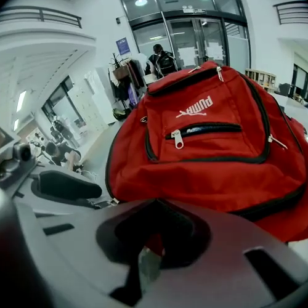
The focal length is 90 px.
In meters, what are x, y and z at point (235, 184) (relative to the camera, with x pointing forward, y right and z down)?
(0.075, 0.084, 0.033)

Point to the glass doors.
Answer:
(193,39)

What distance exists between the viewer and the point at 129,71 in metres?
1.632

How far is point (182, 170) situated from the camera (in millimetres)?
96

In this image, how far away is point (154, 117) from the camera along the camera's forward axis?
19.6 centimetres

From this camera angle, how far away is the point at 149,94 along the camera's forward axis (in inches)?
8.94

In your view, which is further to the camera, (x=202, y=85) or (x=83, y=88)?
(x=83, y=88)

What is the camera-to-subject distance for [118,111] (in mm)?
2378

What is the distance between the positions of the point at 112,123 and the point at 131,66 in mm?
1635

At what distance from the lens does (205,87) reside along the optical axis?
0.153 m

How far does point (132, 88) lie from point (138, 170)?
2.427 m

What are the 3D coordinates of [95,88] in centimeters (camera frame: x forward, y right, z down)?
(195.5, -158.9, -176.0)

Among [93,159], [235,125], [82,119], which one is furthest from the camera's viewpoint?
[82,119]

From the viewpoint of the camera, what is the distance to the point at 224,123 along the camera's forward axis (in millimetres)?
123

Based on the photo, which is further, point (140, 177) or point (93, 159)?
point (93, 159)

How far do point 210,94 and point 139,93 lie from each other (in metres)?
2.479

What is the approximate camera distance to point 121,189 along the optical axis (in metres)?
0.106

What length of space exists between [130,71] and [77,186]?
2536mm
